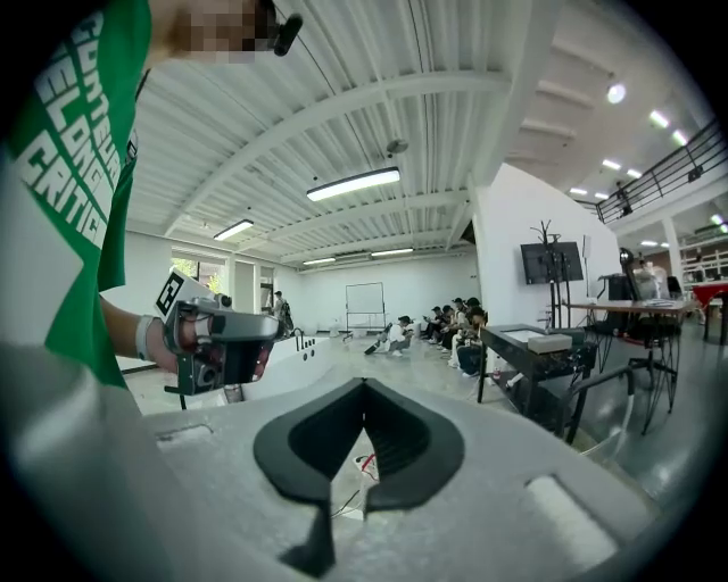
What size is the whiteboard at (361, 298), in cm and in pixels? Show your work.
Real span ≈ 103.1 cm
Endpoints: (347, 299), (382, 298)
Span in the image = √((382 − 347)² + (299 − 298)²) = 35 px
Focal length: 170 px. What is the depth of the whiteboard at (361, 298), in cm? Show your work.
Distance from the camera = focal length × real span / span in the image = 170 × 103.1 / 35 = 500.8 cm
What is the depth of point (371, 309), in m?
4.882
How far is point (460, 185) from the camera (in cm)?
219.7
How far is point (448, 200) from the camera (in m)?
2.362
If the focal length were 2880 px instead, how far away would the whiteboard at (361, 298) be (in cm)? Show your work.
Distance from the camera = focal length × real span / span in the image = 2880 × 103.1 / 35 = 8483.7 cm
